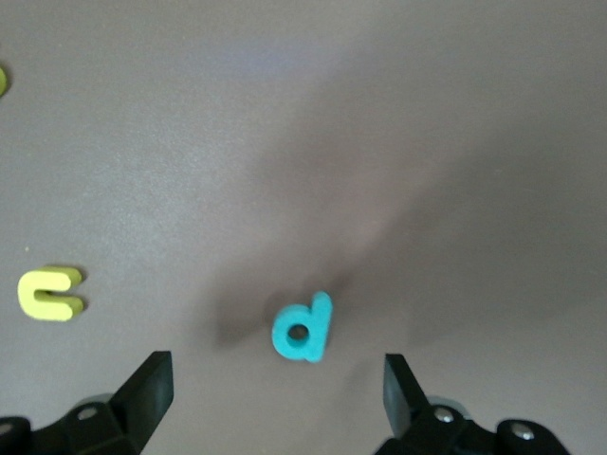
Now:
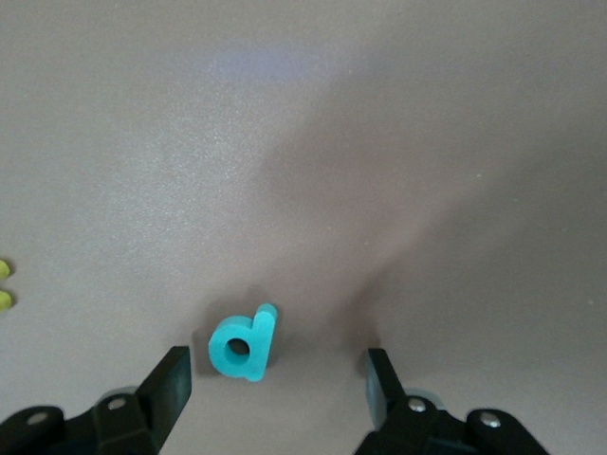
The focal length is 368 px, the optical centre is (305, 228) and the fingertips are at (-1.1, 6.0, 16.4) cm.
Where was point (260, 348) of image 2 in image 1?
[319, 331]
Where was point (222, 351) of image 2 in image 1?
[284, 336]
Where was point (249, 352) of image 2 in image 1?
[309, 335]
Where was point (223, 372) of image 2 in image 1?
[285, 355]
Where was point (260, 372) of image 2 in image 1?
[319, 353]
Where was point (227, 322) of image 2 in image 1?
[287, 310]
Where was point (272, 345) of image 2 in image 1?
[329, 328]
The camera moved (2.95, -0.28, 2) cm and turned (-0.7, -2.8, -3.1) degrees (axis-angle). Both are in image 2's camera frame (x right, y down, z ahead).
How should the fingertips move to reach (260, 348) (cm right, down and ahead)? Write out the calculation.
Match in image 1: (319, 331)
Lens distortion: small
With the camera's turn undone = (319, 331) rotated by (0.7, 2.8, 3.1) degrees = (331, 328)
Disparity in x = 331 − 260 = 71 px
Pixels from centre = 331 − 305 = 26 px
Depth = (focal length × move right − pixels from centre × move ahead) / disparity = (368 × 2.95 − 26 × 2) / 71 = (1085.6 − 52) / 71 = 1033.6 / 71 = 14.6 cm
Right of the camera = (x − centre x) × depth / focal length = (260 − 305) × 14.6 / 368 = -1.8 cm
Down from the camera = (y − centre y) × depth / focal length = (348 − 228) × 14.6 / 368 = 4.8 cm
Offset = (right, down, depth) − fingertips = (-1.8, 4.8, 14.6) − (-1.1, 6.0, 16.4) = (-0.7, -1.2, -1.8) cm
If I closed now, would that point be between the fingertips? maybe
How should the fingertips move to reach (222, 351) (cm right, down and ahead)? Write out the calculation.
Match in image 1: (284, 336)
Lens distortion: small
With the camera's turn undone = (284, 336) rotated by (0.7, 2.8, 3.1) degrees = (296, 330)
Disparity in x = 296 − 222 = 74 px
Pixels from centre = 296 − 305 = -9 px
Depth = (focal length × move right − pixels from centre × move ahead) / disparity = (368 × 2.95 − (-9) × 2) / 74 = (1085.6 − (-18)) / 74 = 1103.6 / 74 = 14.9 cm
Right of the camera = (x − centre x) × depth / focal length = (222 − 305) × 14.9 / 368 = -3.4 cm
Down from the camera = (y − centre y) × depth / focal length = (351 − 228) × 14.9 / 368 = 5.0 cm
Offset = (right, down, depth) − fingertips = (-3.4, 5.0, 14.9) − (-1.1, 6.0, 16.4) = (-2.3, -1.0, -1.5) cm
If I closed now, would that point be between the fingertips? maybe
